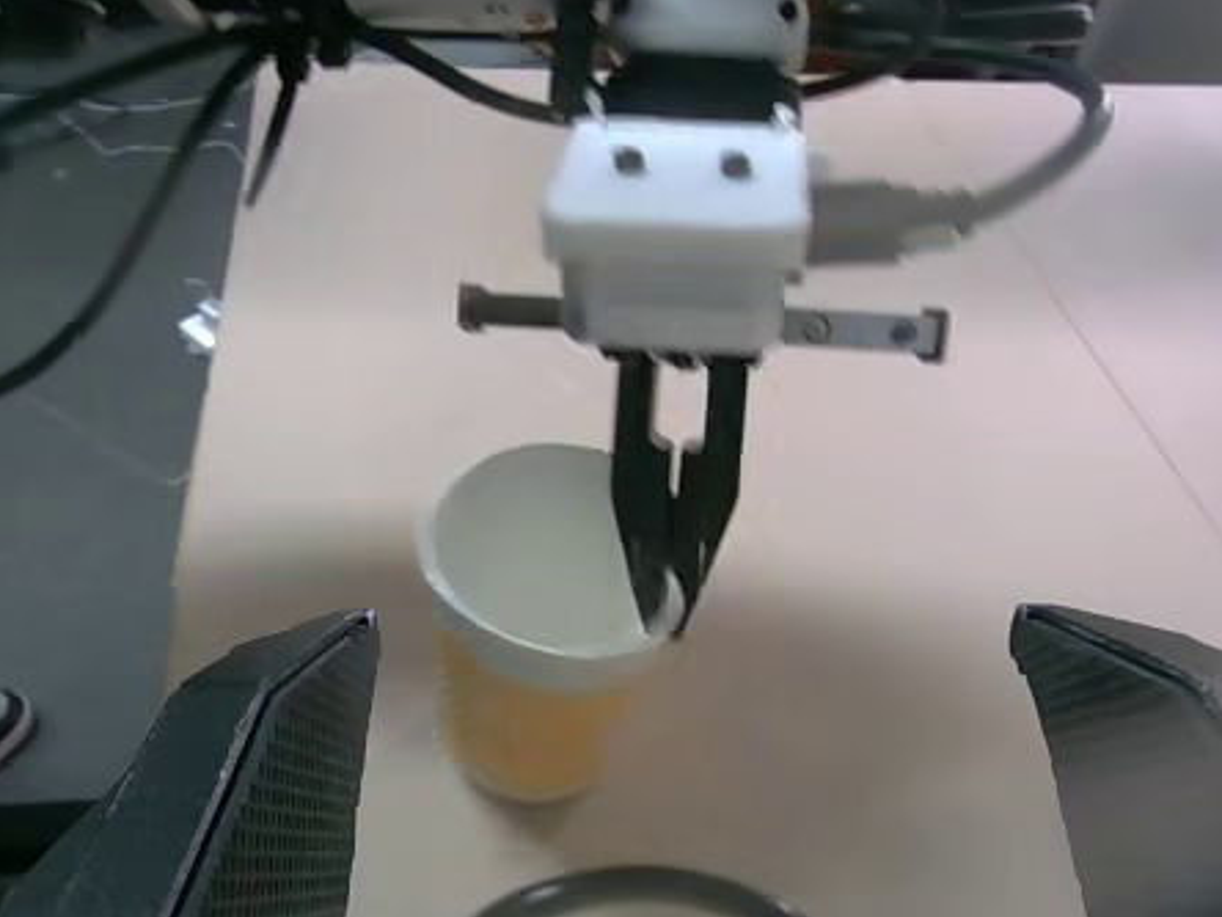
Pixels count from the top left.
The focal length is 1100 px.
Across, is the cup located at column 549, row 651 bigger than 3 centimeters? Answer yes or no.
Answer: yes
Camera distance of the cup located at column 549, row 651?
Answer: 256 millimeters
